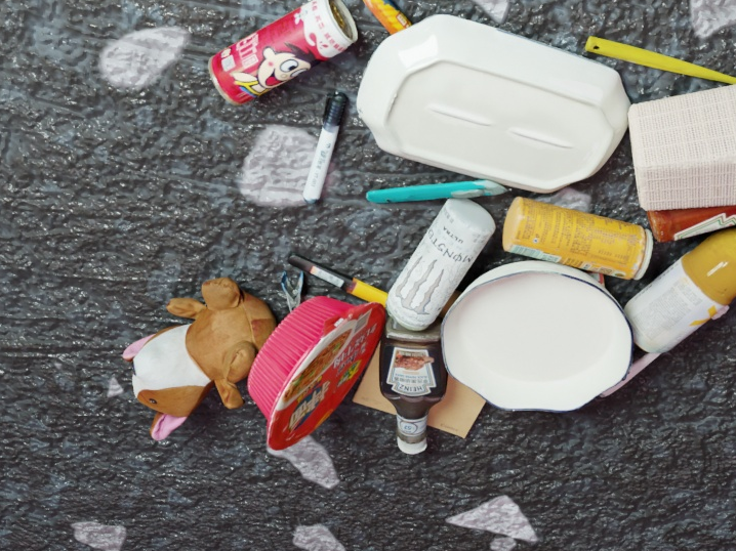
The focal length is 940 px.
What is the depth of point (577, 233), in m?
0.94
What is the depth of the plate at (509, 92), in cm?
88.6
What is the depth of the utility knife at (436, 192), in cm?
95.1
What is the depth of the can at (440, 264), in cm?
98.9
